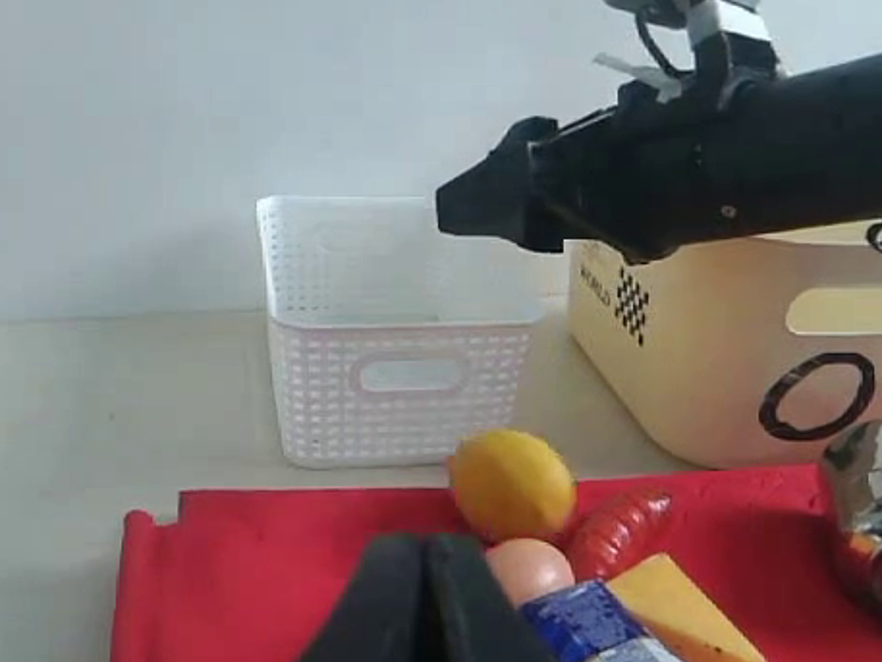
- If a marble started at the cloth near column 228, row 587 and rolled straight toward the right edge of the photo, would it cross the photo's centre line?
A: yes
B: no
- A
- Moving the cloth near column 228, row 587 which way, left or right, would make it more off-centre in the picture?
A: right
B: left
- B
